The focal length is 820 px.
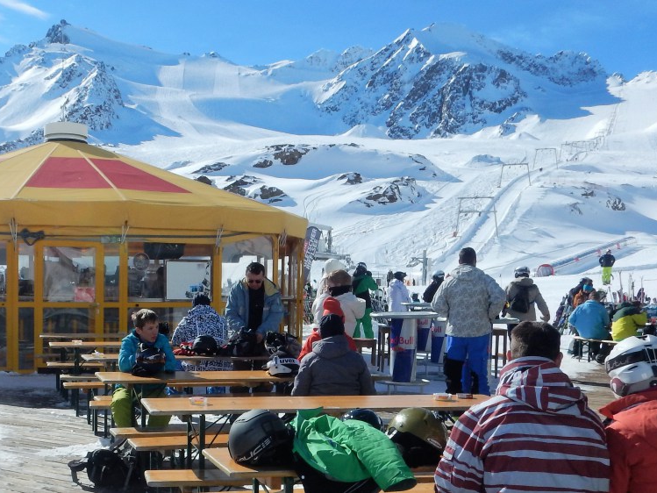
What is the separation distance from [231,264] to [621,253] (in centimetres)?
3170

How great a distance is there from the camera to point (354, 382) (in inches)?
190

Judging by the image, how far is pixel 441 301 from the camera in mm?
7034

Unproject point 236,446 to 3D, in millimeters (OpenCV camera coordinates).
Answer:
(-374, 811, 3348)

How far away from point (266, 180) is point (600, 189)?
2933 cm

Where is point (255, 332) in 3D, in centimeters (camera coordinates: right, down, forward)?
(-62, 73, 698)

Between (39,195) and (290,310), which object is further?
(290,310)

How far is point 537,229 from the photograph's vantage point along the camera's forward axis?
45.4 metres

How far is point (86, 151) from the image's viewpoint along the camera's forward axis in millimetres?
11853

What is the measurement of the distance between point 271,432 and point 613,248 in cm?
3914

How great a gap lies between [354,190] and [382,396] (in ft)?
204

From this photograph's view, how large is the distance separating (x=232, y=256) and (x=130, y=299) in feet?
4.72

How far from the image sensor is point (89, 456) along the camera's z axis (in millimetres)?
4984

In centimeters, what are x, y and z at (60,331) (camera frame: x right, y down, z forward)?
(-314, 99, 966)

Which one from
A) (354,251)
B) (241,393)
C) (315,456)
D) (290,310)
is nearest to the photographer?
(315,456)

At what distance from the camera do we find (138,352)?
5.64m

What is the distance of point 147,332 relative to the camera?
18.7 ft

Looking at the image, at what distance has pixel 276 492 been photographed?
3.74m

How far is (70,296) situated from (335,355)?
5.76 metres

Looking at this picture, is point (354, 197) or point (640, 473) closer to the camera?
point (640, 473)

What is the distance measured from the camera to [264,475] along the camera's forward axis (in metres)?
3.21

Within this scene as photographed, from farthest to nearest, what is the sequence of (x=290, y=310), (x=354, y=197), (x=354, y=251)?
(x=354, y=197) → (x=354, y=251) → (x=290, y=310)

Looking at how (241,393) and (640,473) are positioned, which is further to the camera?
(241,393)
